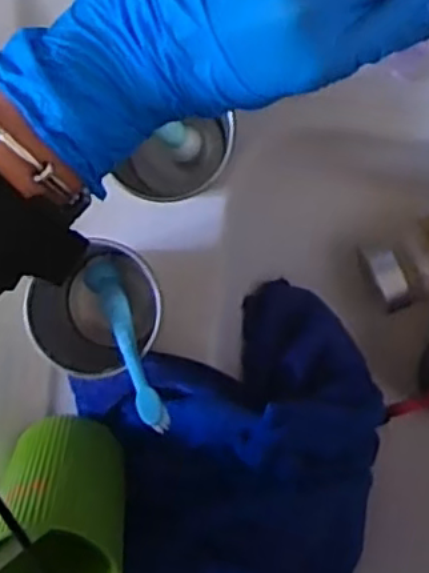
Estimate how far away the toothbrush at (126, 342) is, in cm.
45.0
